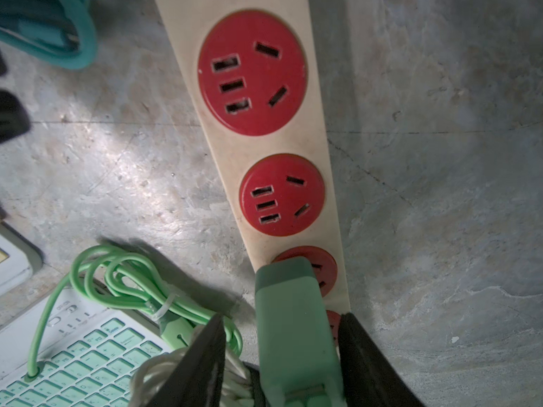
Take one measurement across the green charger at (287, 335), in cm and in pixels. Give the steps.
True size ≈ 2.5 cm
Endpoints: (257, 339), (331, 331)
Size in the image = √((331 − 257)² + (339 − 331)²) = 74 px
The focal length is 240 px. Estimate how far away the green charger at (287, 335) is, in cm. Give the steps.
Depth = focal length × true size ÷ size in the image = 240 × 2.5 ÷ 74 = 8.1 cm
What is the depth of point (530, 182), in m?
0.148
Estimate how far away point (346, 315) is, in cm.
8.9
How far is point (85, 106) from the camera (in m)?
0.106
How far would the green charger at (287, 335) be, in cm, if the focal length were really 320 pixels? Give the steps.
Depth = focal length × true size ÷ size in the image = 320 × 2.5 ÷ 74 = 10.8 cm
